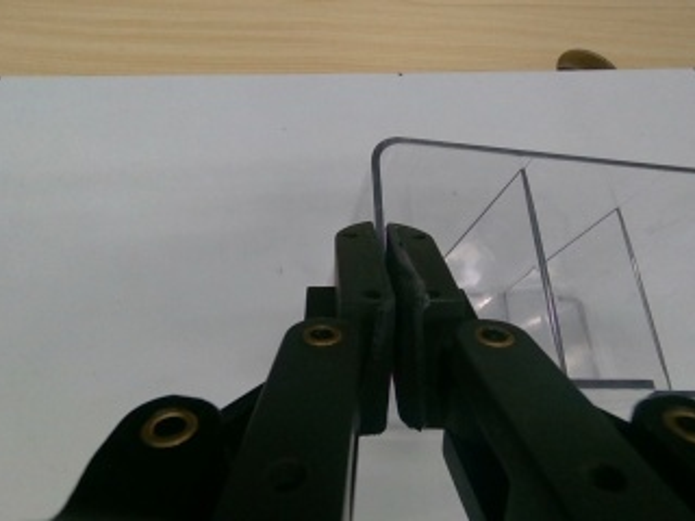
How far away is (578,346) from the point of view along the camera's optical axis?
0.220 metres

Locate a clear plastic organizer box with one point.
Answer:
(594, 270)

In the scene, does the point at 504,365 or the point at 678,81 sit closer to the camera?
the point at 504,365

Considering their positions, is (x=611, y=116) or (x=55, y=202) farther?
(x=611, y=116)

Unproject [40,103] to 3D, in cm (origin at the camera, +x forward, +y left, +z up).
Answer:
(21.6, 14.3, 7.3)

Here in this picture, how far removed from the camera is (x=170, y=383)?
0.182m

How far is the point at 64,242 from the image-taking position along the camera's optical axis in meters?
0.194

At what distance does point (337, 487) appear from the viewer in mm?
49

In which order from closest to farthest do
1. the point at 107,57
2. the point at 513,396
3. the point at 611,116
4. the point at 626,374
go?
1. the point at 513,396
2. the point at 626,374
3. the point at 107,57
4. the point at 611,116

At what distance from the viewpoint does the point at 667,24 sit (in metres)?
0.347

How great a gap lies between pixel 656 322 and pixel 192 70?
27.8 centimetres

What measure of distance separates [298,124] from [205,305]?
103mm

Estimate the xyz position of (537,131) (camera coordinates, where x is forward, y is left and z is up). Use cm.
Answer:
(26.3, -10.6, 7.2)

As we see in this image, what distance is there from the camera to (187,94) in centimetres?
23.2

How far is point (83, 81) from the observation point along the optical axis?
224 millimetres

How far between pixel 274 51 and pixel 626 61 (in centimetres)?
24.3

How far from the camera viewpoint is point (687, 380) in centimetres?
22.3

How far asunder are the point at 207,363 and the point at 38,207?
99 mm
